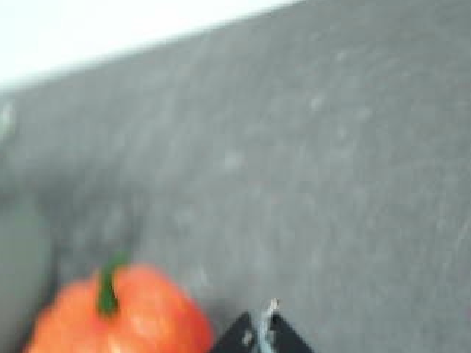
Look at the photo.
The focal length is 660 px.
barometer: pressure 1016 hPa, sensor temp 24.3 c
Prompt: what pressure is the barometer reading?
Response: the barometer reads 1016 hPa.

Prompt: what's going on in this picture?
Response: it's a blurry close-up of a grey surface with an orange pumpkin-like object with a green stem near the bottom left, a rounded grey shape at the left edge and dark gripper tips at the bottom.

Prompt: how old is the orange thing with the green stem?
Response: i can't tell its age from a photo.

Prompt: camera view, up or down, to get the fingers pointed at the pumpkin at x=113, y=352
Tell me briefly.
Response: Down, toward the pumpkin at x=113, y=352.

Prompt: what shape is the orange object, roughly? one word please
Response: round

